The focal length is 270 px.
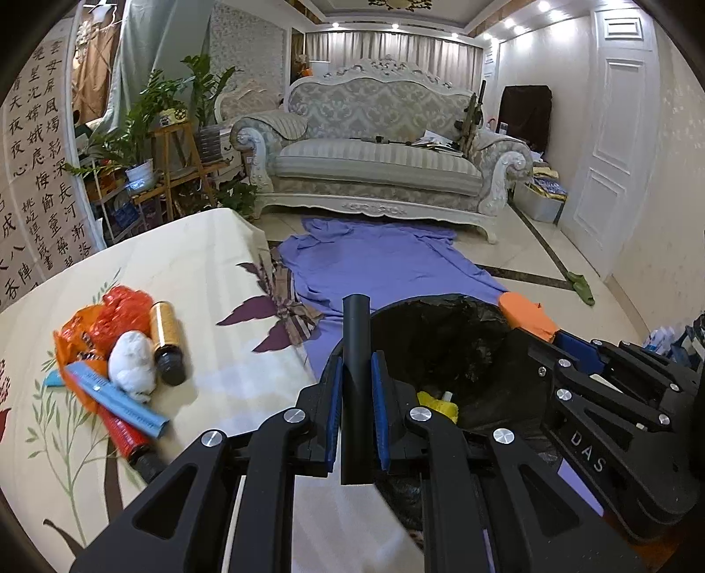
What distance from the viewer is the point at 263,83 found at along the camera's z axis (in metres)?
2.856

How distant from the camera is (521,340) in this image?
0.427ft

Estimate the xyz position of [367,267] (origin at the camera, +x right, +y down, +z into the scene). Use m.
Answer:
(0.054, -0.140, 1.304)

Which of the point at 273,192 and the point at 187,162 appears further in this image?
the point at 273,192

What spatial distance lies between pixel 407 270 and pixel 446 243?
15.31 inches

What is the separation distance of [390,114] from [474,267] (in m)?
1.310

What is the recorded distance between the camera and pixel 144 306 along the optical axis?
172 mm

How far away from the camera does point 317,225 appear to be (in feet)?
5.256

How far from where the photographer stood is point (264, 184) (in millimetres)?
1533

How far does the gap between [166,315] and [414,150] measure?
1561 millimetres

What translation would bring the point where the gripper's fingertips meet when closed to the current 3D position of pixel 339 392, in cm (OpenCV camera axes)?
(-0.6, 0.1, -3.3)

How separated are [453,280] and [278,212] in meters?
1.212

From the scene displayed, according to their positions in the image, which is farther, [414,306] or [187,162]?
[187,162]

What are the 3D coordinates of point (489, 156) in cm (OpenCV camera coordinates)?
(78.7, -82.4, 129.7)

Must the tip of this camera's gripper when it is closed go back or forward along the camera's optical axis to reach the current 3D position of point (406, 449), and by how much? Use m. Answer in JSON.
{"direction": "back", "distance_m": 0.063}

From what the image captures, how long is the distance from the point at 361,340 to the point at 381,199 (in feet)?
5.046

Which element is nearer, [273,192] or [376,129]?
[273,192]

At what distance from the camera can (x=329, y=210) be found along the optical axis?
1729 millimetres

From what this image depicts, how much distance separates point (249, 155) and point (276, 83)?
3042mm

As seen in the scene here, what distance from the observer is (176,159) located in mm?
1111

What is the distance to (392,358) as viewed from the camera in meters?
0.339

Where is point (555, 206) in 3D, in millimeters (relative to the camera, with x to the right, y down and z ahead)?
(1870, -848, 1917)

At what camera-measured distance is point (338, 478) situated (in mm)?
119

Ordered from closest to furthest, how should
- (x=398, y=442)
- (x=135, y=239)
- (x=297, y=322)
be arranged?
(x=398, y=442)
(x=135, y=239)
(x=297, y=322)

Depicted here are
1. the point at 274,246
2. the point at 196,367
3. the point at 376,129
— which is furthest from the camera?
the point at 376,129

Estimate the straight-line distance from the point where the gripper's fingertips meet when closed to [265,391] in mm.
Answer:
67

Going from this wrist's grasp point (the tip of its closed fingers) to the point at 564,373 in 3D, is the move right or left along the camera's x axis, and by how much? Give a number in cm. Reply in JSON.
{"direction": "right", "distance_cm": 9.1}
